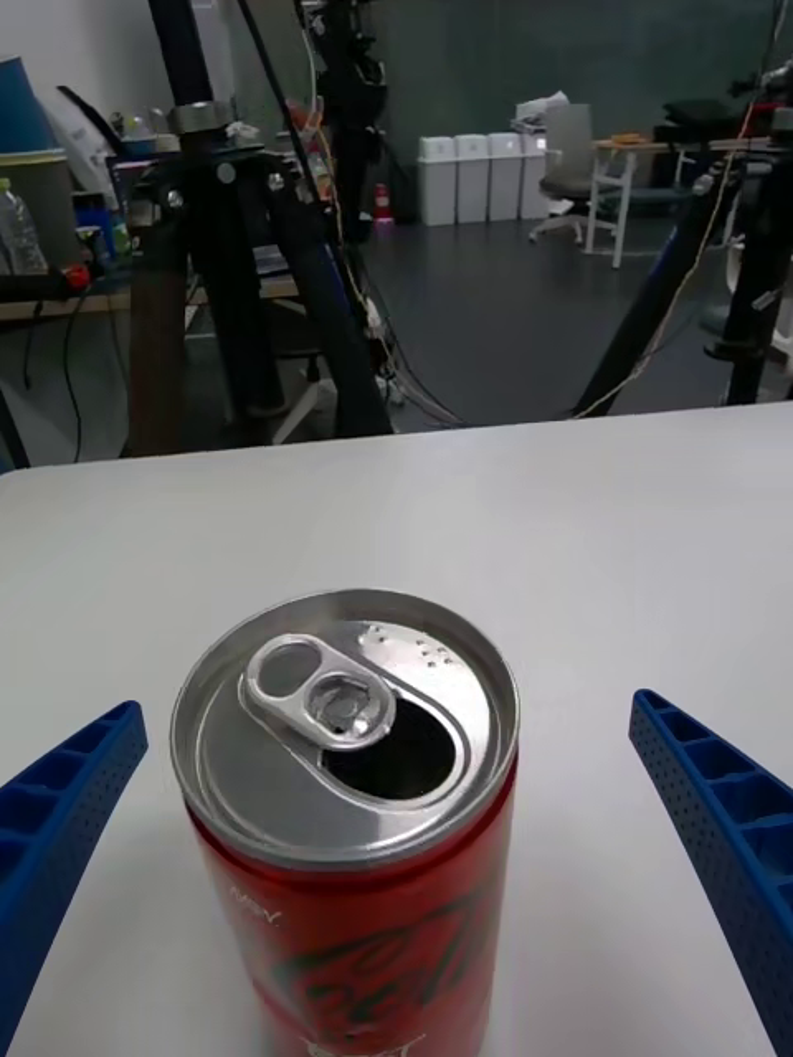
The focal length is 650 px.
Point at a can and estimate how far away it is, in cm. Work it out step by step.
Pixel: (354, 801)
Endpoints: (194, 823), (509, 823)
Apparent span = 509 − 194 = 315 px
Real span ≈ 4.4 cm
Distance from the camera = focal length × real span ÷ apparent span = 650 × 4.4 ÷ 315 = 9.1 cm
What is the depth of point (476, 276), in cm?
450.9
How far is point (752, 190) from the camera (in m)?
0.68
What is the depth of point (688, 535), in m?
0.31
